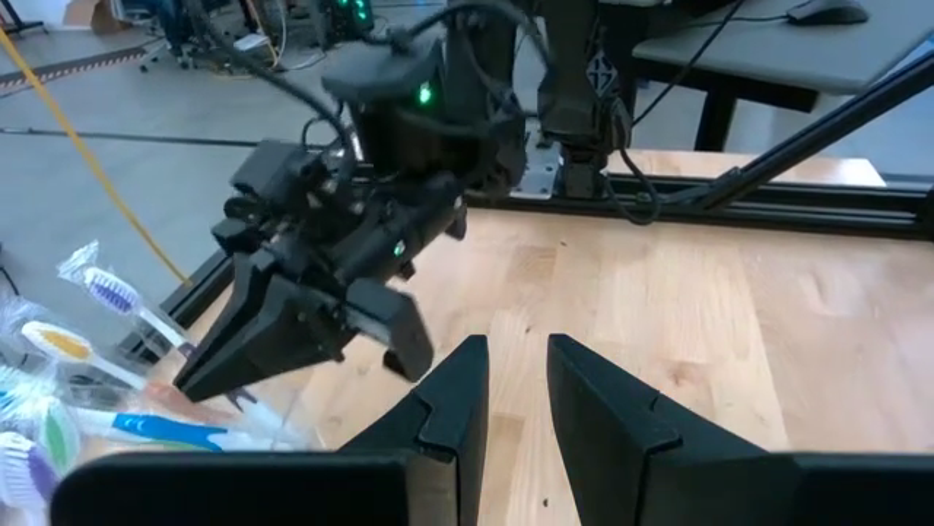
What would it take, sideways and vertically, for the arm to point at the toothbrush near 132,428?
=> 194 mm to the left, 113 mm down
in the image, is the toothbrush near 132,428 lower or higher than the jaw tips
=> lower
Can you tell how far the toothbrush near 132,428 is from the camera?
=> 253 mm
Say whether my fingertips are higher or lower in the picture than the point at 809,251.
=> lower
